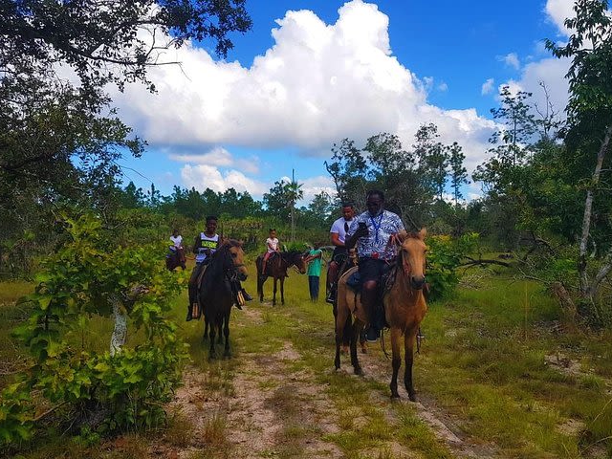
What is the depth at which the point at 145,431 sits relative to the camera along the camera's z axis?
15.0 feet

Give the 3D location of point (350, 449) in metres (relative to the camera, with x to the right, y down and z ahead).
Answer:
(0.45, 2.23, 4.40)

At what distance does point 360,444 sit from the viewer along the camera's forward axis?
4.51 m

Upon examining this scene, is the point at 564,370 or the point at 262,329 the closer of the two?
the point at 564,370

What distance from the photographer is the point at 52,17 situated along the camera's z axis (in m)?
7.55

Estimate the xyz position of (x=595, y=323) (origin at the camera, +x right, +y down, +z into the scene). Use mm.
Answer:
(6119, 1995, 9391)

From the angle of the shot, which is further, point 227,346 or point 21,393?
point 227,346

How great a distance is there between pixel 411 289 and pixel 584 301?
19.6 ft

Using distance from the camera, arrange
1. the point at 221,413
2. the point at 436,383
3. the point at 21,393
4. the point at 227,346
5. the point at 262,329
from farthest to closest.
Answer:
the point at 262,329
the point at 227,346
the point at 436,383
the point at 221,413
the point at 21,393

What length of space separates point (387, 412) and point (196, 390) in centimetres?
274

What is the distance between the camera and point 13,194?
336 inches

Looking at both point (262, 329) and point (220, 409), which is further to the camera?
point (262, 329)

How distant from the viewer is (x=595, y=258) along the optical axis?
1108cm

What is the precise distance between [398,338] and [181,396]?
3.12 meters

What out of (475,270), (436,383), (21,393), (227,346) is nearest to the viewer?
(21,393)

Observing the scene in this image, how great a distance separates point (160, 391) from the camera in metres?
4.72

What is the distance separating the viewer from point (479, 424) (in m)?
5.12

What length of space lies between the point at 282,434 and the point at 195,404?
1.45 metres

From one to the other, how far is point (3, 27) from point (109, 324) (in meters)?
6.33

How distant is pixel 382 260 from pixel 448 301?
7821mm

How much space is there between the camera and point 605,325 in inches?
362

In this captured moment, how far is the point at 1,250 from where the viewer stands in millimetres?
20302

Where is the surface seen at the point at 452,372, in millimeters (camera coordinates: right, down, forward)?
(2416, 2358, 7234)
